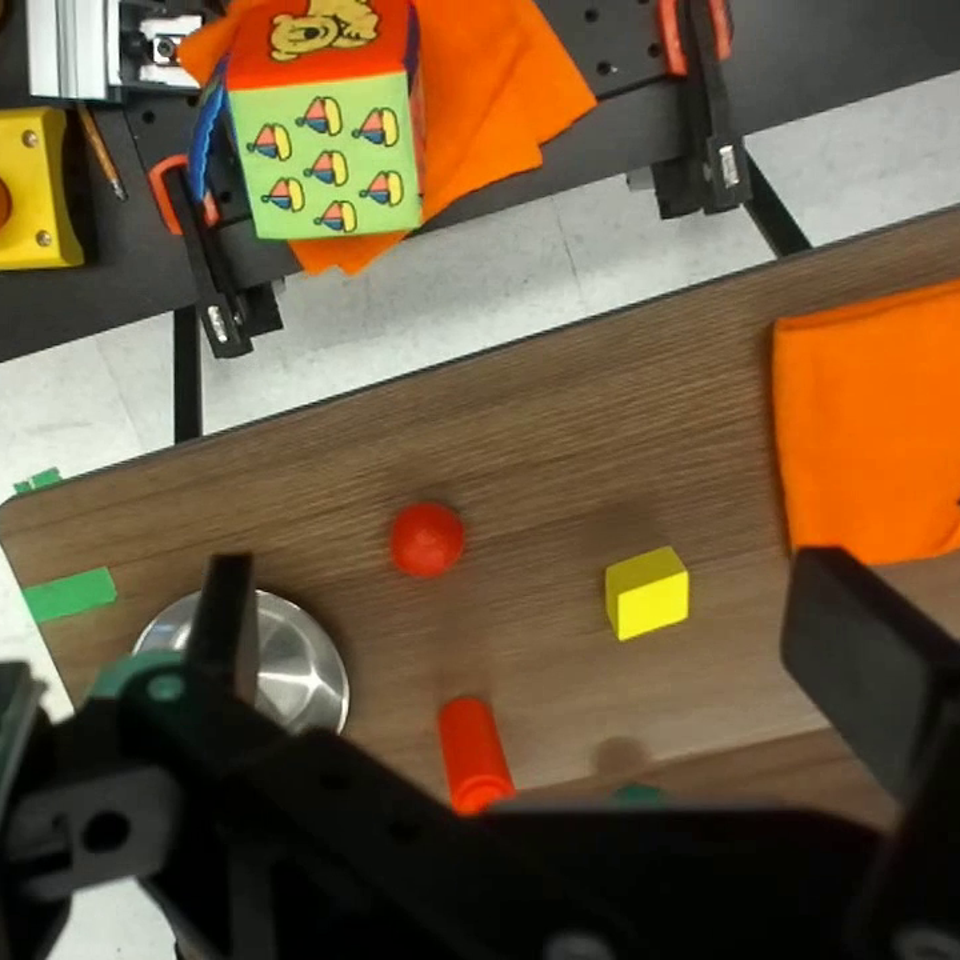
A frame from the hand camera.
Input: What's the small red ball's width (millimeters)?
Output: 41 mm
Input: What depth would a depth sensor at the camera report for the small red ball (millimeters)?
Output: 560 mm
